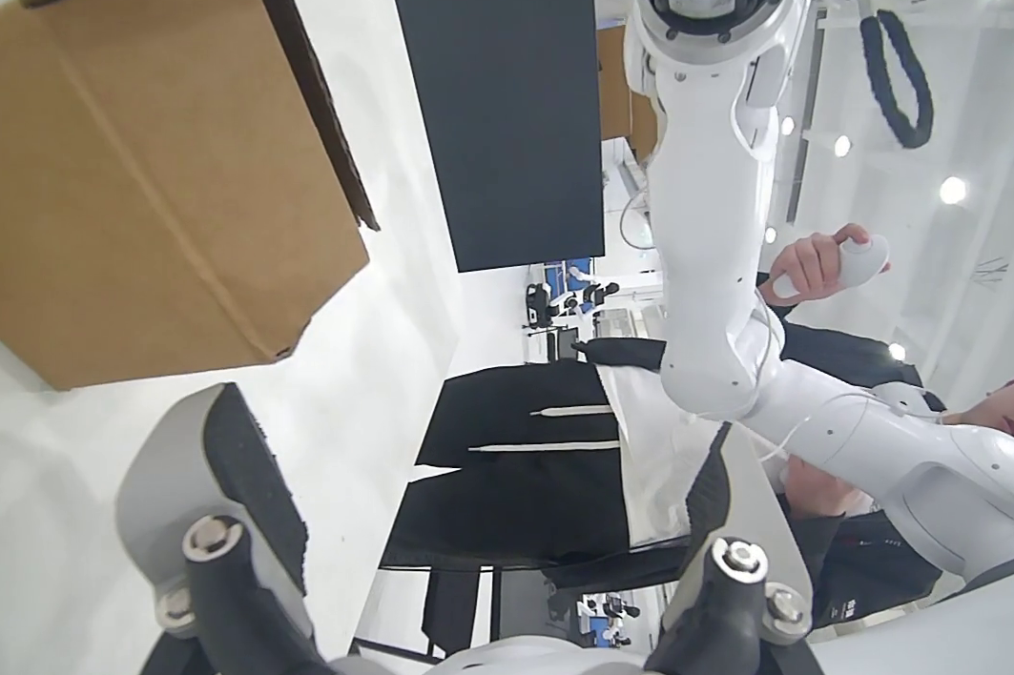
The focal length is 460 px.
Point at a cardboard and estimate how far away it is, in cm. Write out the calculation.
Location: (122, 172)
Opposite edges: (43, 6), (200, 369)
Size in pixels = sqrt((200 - 43)**2 + (369 - 6)**2) = 395 px
Actual size ~ 7.6 cm
Distance from the camera = focal length * actual size / size in pixels = 460 * 7.6 / 395 = 8.9 cm
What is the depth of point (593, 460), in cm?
71.5
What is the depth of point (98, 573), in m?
0.14
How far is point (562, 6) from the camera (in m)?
0.82
